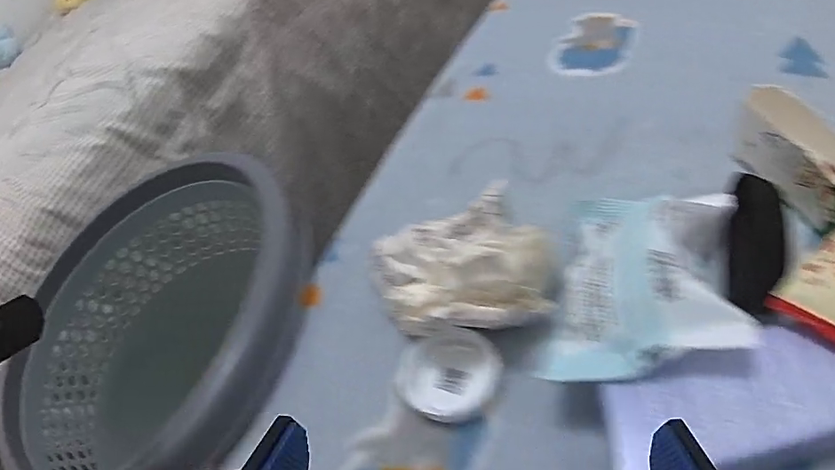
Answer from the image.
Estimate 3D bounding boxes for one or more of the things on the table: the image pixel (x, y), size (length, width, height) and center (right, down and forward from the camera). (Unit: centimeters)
- crumpled white tissue: [473, 267]; [7.6, 5.4, 3.8]; [2.0, 2.1, 22.8] cm

